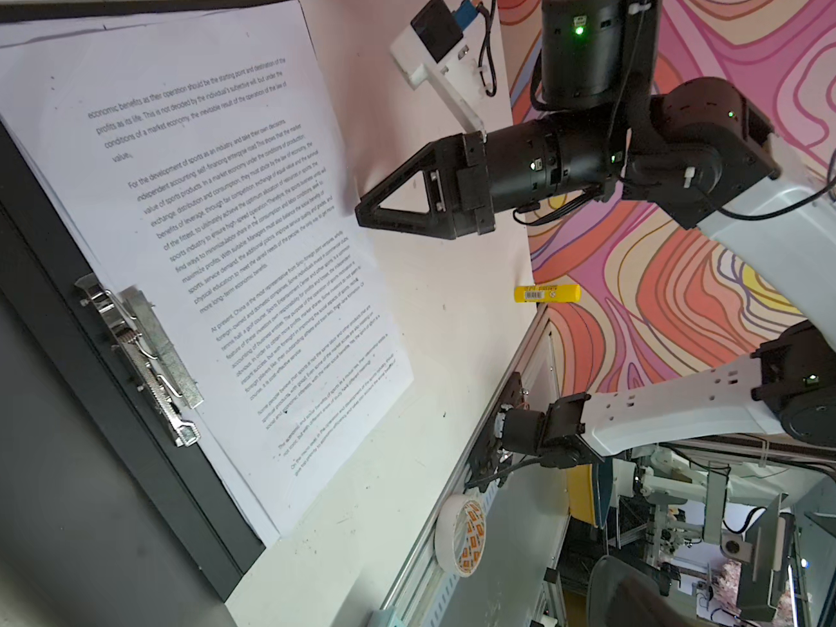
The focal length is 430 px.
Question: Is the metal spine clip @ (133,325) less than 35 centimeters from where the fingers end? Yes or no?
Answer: yes

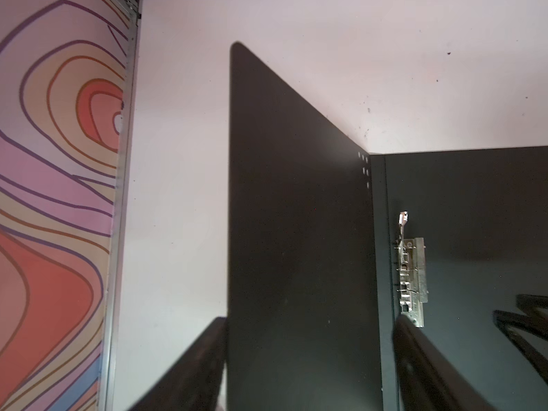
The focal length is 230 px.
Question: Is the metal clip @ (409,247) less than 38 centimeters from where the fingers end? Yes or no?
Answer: yes

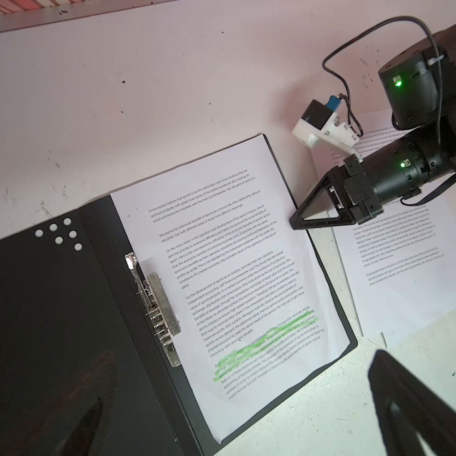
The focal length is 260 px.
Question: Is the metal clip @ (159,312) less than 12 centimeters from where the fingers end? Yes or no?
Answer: no

